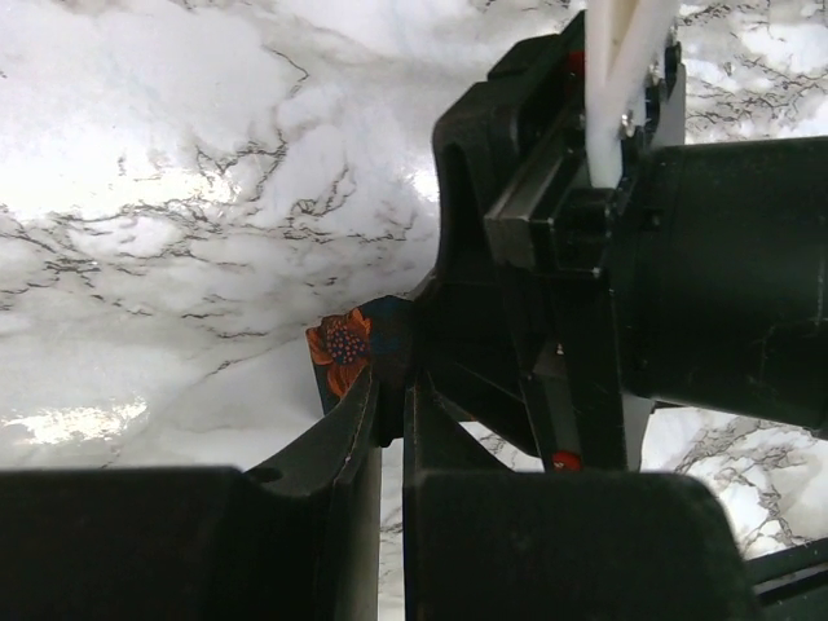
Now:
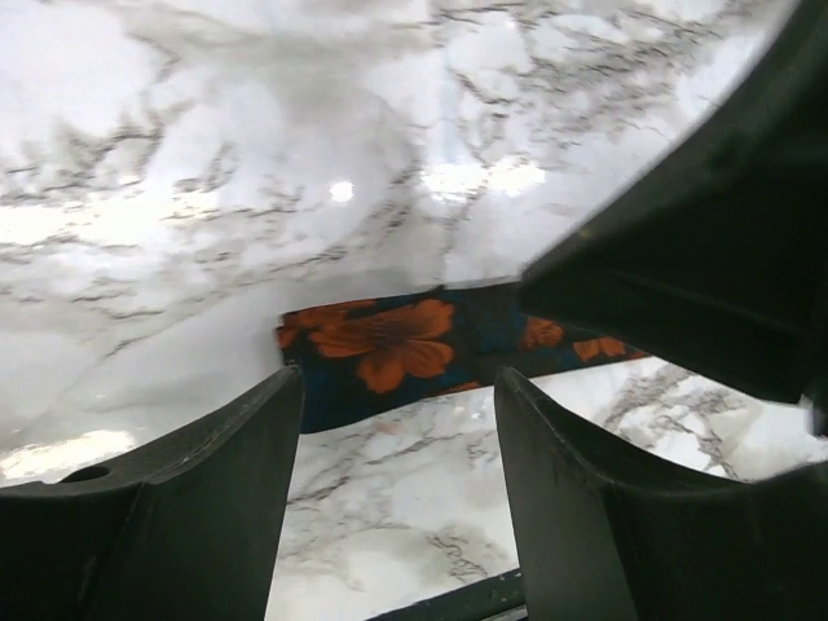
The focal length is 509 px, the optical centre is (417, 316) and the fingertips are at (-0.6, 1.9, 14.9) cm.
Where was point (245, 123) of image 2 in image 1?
[367, 146]
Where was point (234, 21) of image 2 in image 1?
[367, 41]
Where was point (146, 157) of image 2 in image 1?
[268, 174]
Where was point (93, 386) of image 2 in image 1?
[192, 405]
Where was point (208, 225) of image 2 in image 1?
[321, 248]
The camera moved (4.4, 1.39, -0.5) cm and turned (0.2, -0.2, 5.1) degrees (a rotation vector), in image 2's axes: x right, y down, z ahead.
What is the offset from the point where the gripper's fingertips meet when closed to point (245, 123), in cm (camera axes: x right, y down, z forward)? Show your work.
Match in image 1: (367, 146)
Lens distortion: small
Corrected for the turn = (367, 146) rotated by (-0.2, 0.2, -5.1) degrees = (354, 153)
Shift in x = 354 − 245 = 109 px
Pixels from centre = 354 − 417 = -63 px
Depth = (focal length × move right − pixels from centre × move ahead) ÷ shift = (509 × 4.4 − (-63) × (-0.5)) ÷ 109 = (2239.6 − 31.5) ÷ 109 = 2208.1 ÷ 109 = 20.3 cm
Right of the camera = (x − centre x) × depth ÷ focal length = (245 − 417) × 20.3 ÷ 509 = -6.9 cm
Down from the camera = (y − centre y) × depth ÷ focal length = (123 − 316) × 20.3 ÷ 509 = -7.7 cm
Offset = (right, down, depth) − fingertips = (-6.9, -7.7, 20.3) − (-0.6, 1.9, 14.9) = (-6.3, -9.6, 5.4) cm
Between the fingers? no
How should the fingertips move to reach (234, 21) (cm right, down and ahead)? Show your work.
Match in image 1: (367, 41)
Lens distortion: small
Corrected for the turn = (367, 41) rotated by (-0.2, 0.2, -5.1) degrees = (345, 49)
Shift in x = 345 − 234 = 111 px
Pixels from centre = 345 − 417 = -72 px
Depth = (focal length × move right − pixels from centre × move ahead) ÷ shift = (509 × 4.4 − (-72) × (-0.5)) ÷ 111 = (2239.6 − 36) ÷ 111 = 2203.6 ÷ 111 = 19.9 cm
Right of the camera ≈ -7.2 cm
Down from the camera ≈ -11.8 cm
Offset = (right, down, depth) − fingertips = (-7.2, -11.8, 19.9) − (-0.6, 1.9, 14.9) = (-6.6, -13.7, 5.0) cm
Between the fingers? no
